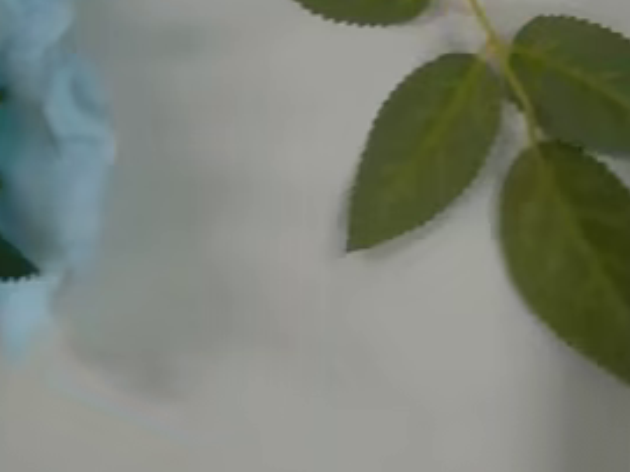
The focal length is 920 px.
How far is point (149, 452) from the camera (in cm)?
25.0
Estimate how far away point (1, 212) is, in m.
0.246
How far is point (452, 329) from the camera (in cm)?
25.2
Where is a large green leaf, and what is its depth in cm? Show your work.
Position in the image: (570, 236)
Endpoints: (570, 147), (570, 345)
Size in the image = 345 - 147 = 198 px
True size: about 5.4 cm
Distance = focal length * true size / size in the image = 920 * 5.4 / 198 = 25.1 cm
